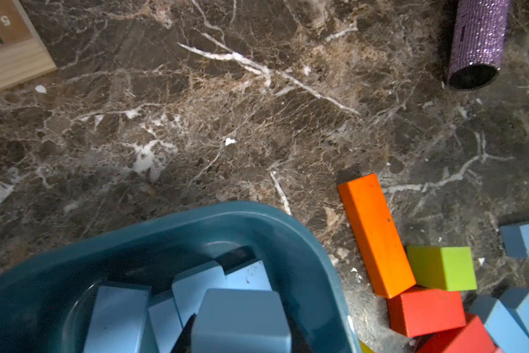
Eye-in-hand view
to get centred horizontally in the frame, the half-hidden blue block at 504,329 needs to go left.
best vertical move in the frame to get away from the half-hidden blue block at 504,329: up
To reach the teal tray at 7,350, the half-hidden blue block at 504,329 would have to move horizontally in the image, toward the left.
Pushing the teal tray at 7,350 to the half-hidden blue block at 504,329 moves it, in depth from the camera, farther
